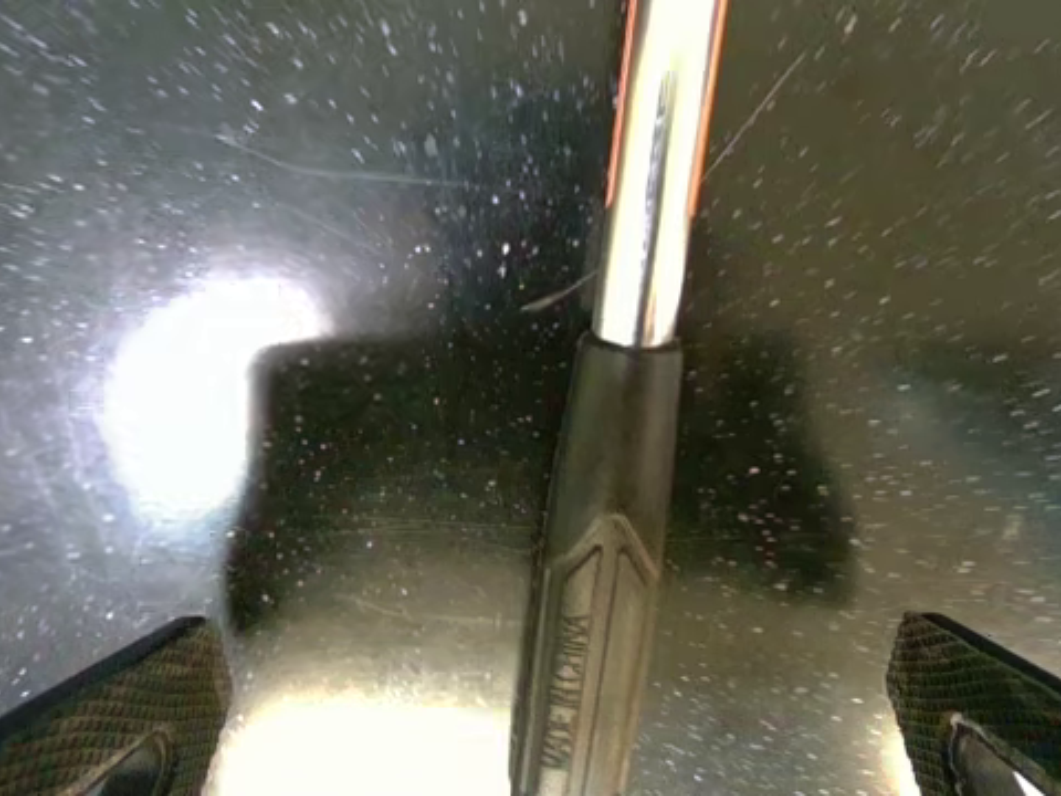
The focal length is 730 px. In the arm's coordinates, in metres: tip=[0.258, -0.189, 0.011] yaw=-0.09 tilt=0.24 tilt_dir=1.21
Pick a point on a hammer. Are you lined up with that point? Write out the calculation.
Hammer: pixel (604, 478)
Where the gripper would land: (561, 627)
Offset right in the image ≈ 0.004 m
Offset up in the image ≈ 0.024 m
Image right, in the arm's axes = (cos(yaw), sin(yaw)) = (cos(-0.09), sin(-0.09)) = (0.996, -0.090)
Image up, in the arm's axes = (-sin(yaw), cos(yaw)) = (0.090, 0.996)
Move = offset right · image right + offset up · image up = 0.004 · (0.996, -0.090) + 0.024 · (0.090, 0.996) = (0.006, 0.024) m
Target = tip + move = (0.258, -0.189) + (0.006, 0.024) = (0.264, -0.165) m
Length of the move = √(0.006² + 0.024²) = 0.025 m
Lined up (within 0.02 m)? 0.025 ≥ 0.02, so no
